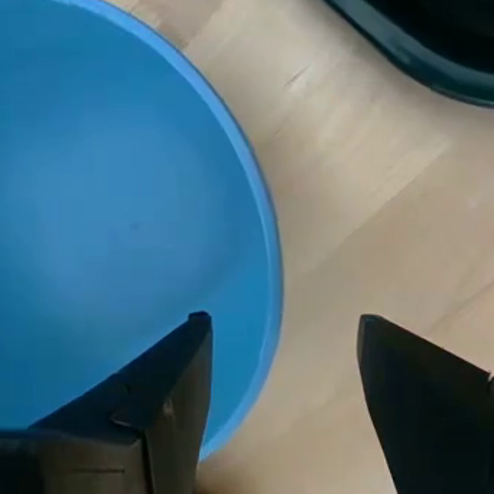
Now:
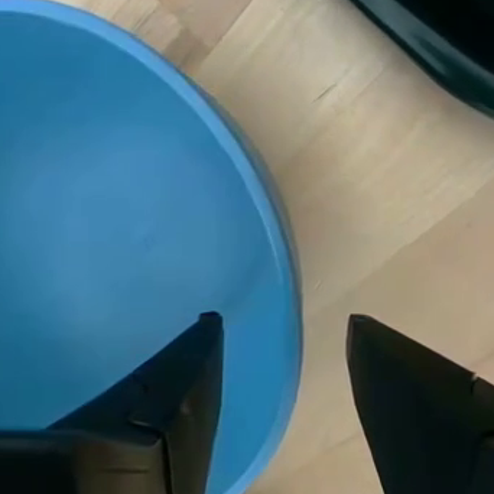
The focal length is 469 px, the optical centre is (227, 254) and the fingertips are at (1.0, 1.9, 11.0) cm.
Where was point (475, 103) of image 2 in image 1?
[428, 82]
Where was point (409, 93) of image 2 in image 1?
[369, 74]
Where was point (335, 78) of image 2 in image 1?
[304, 63]
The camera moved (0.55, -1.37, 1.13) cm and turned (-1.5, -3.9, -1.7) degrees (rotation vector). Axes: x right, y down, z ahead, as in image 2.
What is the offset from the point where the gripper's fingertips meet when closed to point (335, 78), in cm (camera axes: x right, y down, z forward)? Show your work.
Match in image 1: (304, 63)
Lens distortion: small
Corrected for the turn = (304, 63) rotated by (1.5, 3.9, 1.7) degrees = (344, 49)
Shift in y = 49 - 78 = -29 px
Pixels from centre = 49 - 254 = -205 px
Depth = (focal length · move down - pixels from centre · move ahead) / shift = (469 · (-1.37) - (-205) · 1.13) / (-29) = (-642.53 - (-231.65)) / (-29) = -410.88 / (-29) = 14.2 cm
Right of the camera = (x - centre x) · depth / focal length = (335 - 227) · 14.2 / 469 = 3.3 cm
Down from the camera = (y - centre y) · depth / focal length = (78 - 254) · 14.2 / 469 = -5.3 cm
From the fingertips = (right, down, depth) - fingertips = (3.3, -5.3, 14.2) - (1.0, 1.9, 11.0) = (2.3, -7.2, 3.2) cm
If I closed now, would that point be between the fingertips? no
